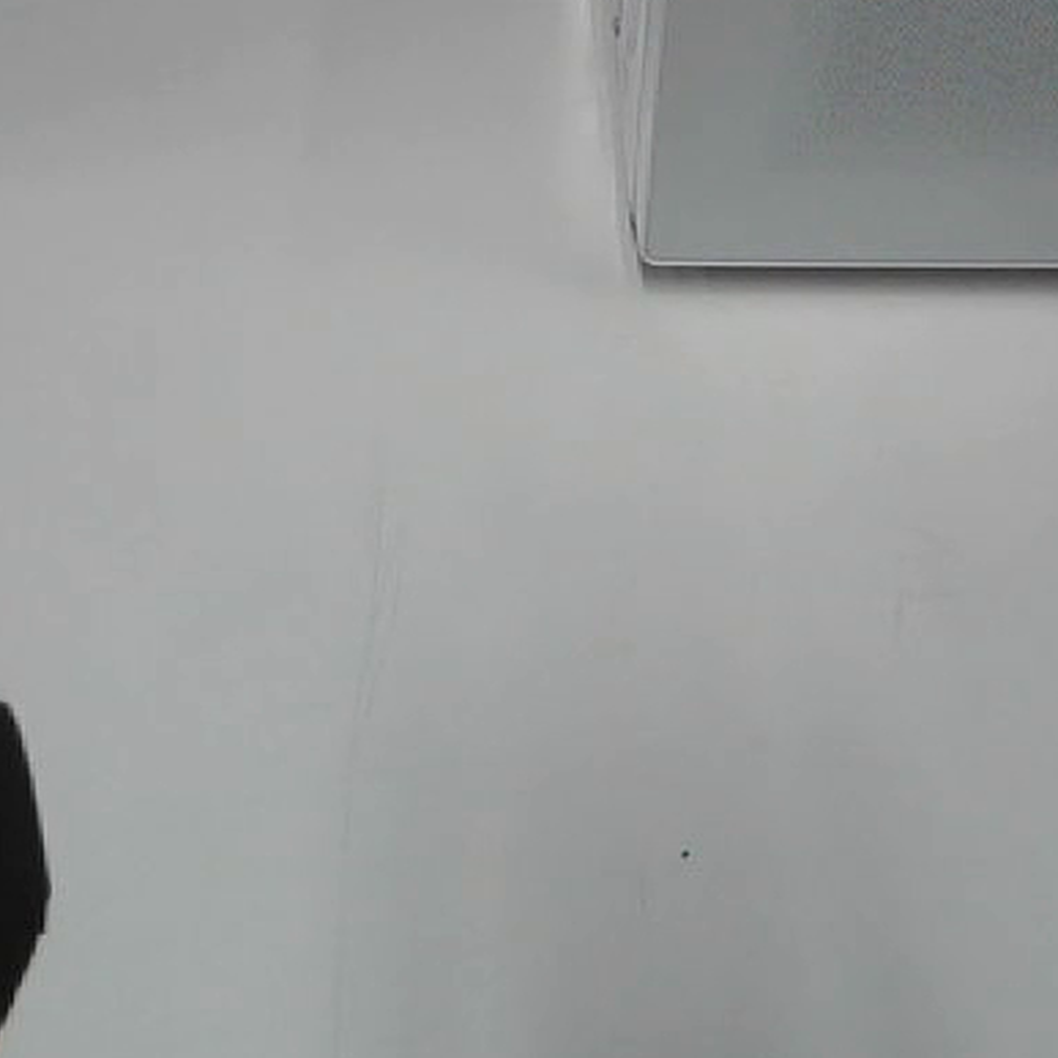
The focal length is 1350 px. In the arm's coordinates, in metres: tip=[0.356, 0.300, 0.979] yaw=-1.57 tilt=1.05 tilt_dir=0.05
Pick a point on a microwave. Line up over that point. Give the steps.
Microwave: pixel (1032, 72)
Spot straight below the gripper: below the image
Error right in the image ≈ 0.122 m
Error up in the image ≈ 0.282 m
Image right, in the arm's axes = (cos(yaw), sin(yaw)) = (cos(-1.57), sin(-1.57)) = (0.001, -1.000)
Image up, in the arm's axes = (-sin(yaw), cos(yaw)) = (1.000, 0.001)
Move = error right * image right + error up * image up = 0.122 * (0.001, -1.000) + 0.282 * (1.000, 0.001) = (0.282, -0.122) m
Goal = tip + move = (0.356, 0.300) + (0.282, -0.122) = (0.638, 0.178) m
Distance to move = sqrt(0.282^2 + (-0.122)^2) = 0.307 m
Lined up already (within 0.02 m)? 0.307 >= 0.02, so no
